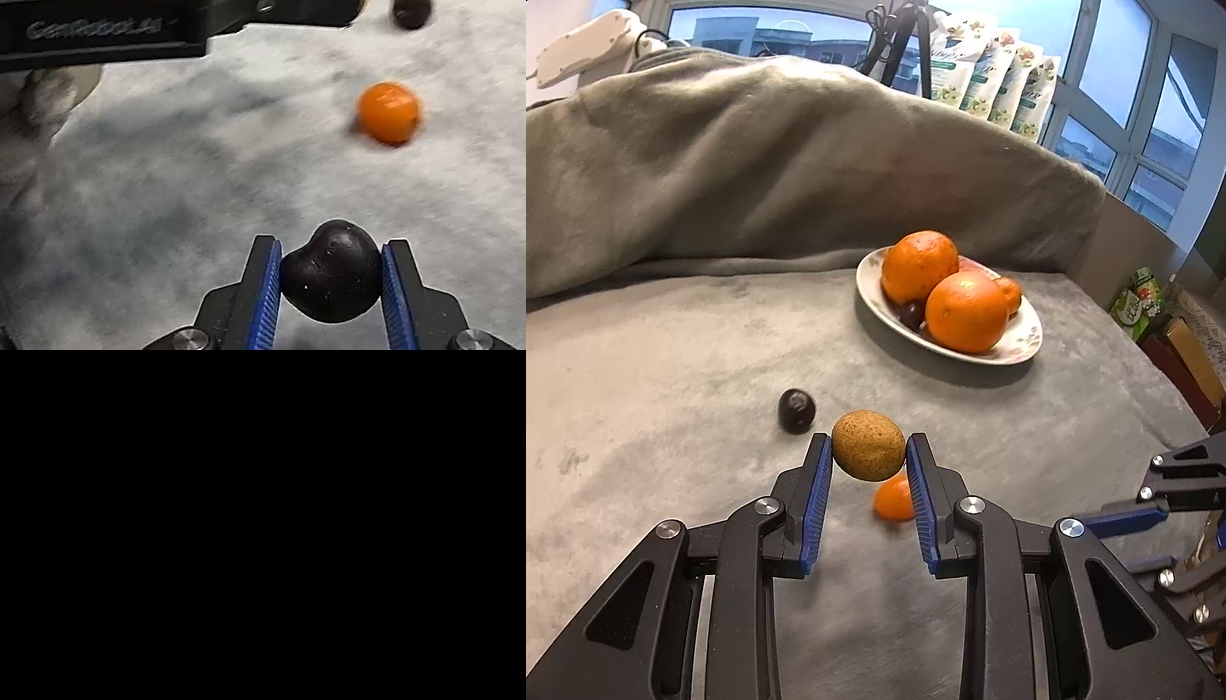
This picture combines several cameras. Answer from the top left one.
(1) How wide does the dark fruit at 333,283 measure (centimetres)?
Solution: 2.7 cm
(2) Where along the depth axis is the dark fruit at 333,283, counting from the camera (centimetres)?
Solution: 11.4 cm
